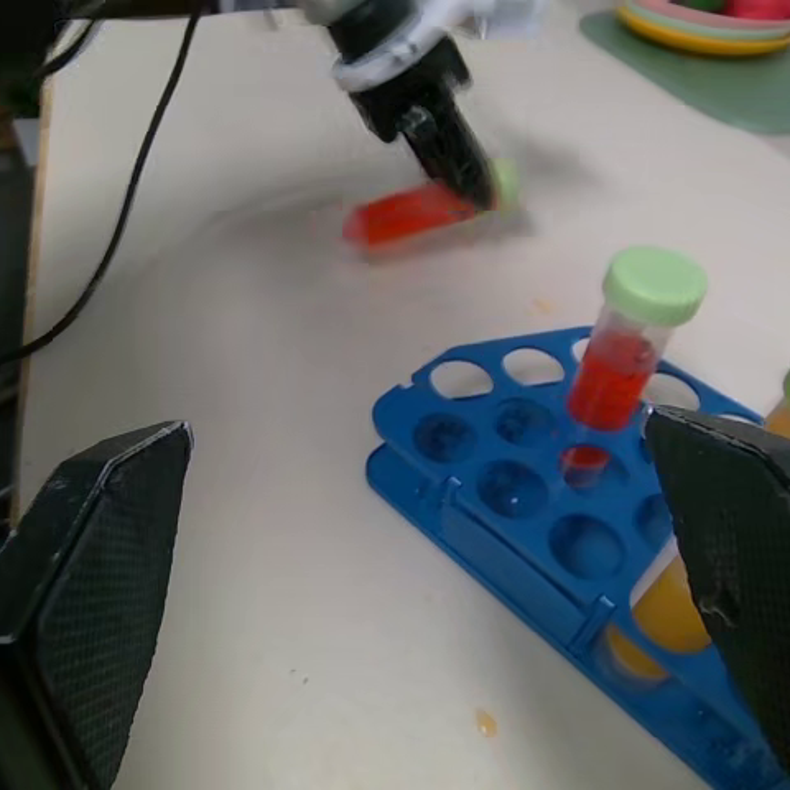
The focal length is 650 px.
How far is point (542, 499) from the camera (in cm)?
25.1
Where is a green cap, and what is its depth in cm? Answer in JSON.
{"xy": [655, 287], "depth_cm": 22.3}
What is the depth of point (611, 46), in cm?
68.1
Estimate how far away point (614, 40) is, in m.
0.692
